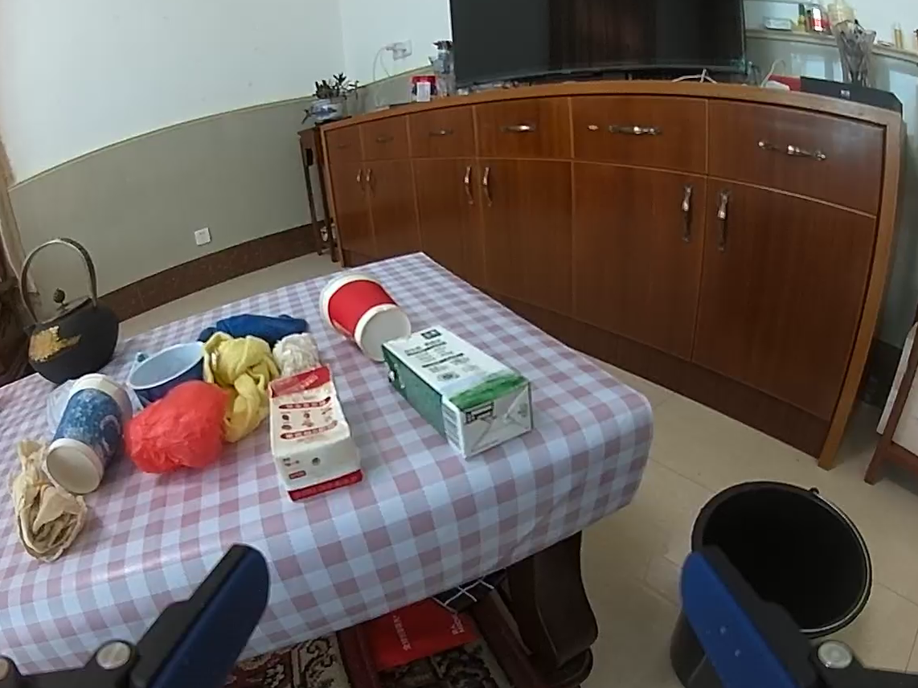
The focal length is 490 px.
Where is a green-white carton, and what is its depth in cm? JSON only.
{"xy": [456, 385], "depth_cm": 31.6}
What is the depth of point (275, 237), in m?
2.624
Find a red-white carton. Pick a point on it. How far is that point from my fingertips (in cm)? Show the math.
Where the fingertips would meet: at (468, 537), depth ≈ 13.1 cm
Red-white carton: at (312, 433), depth ≈ 29.4 cm
Forward = object depth - fingertip depth = 29.4 - 13.1 = 16.3 cm
Right of the fingertips ≈ -9.7 cm
Down from the fingertips ≈ -2.0 cm
Distance = √(forward² + right² + down²) = √(16.3² + (-9.7)² + (-2.0)²) = 19.1 cm
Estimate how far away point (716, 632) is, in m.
0.088
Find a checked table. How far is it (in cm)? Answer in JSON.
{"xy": [404, 505], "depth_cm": 29.5}
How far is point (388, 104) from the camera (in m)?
2.197
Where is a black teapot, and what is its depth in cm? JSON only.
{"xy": [71, 341], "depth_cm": 46.8}
